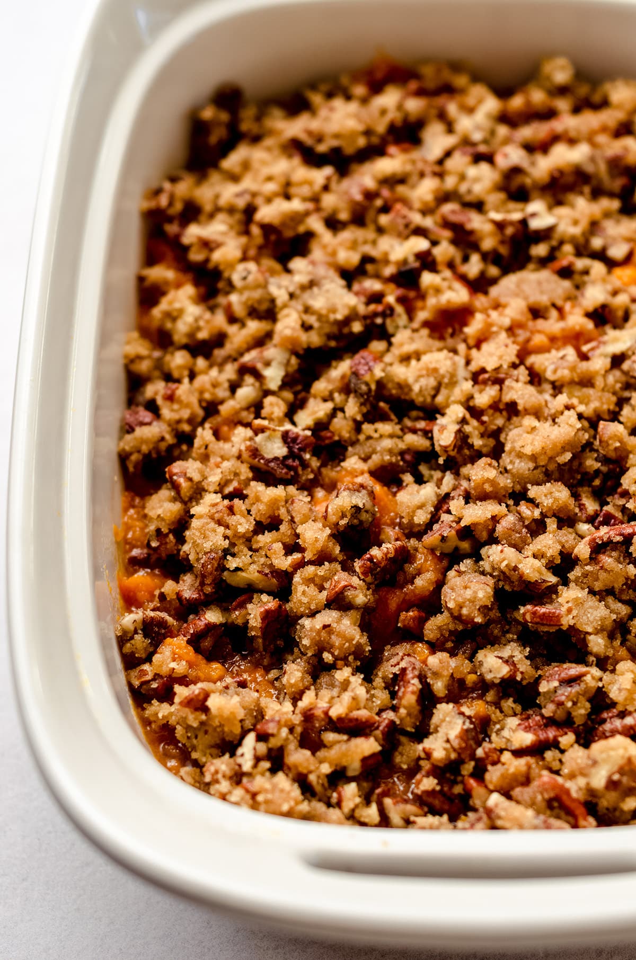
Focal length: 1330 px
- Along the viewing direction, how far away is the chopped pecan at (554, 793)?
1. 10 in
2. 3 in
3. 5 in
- 1. 10 in
